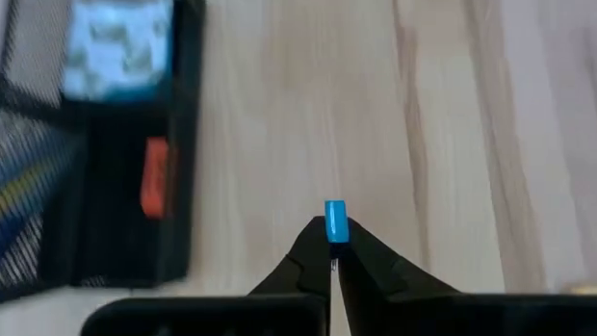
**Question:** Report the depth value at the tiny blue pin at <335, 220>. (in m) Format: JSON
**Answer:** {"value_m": 0.096}

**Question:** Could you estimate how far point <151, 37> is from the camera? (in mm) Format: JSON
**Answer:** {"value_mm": 223}

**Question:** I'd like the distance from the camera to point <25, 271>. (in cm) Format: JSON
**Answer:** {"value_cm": 14.7}

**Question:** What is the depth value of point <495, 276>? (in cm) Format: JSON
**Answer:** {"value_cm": 18.5}

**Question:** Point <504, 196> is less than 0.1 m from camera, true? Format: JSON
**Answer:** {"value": false}

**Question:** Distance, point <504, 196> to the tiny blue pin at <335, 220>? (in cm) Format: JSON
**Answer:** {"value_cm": 15.2}

